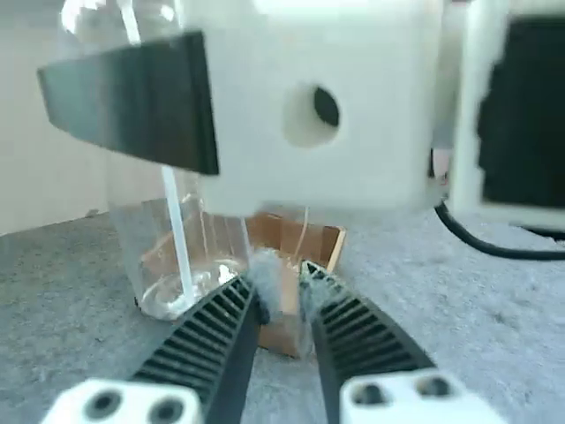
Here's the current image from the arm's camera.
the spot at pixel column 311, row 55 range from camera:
62mm
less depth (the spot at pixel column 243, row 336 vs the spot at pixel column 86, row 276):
The spot at pixel column 243, row 336
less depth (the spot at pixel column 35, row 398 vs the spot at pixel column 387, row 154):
The spot at pixel column 387, row 154
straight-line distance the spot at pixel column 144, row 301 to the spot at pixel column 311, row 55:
313mm
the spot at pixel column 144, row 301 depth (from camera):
334mm
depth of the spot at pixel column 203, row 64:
68mm
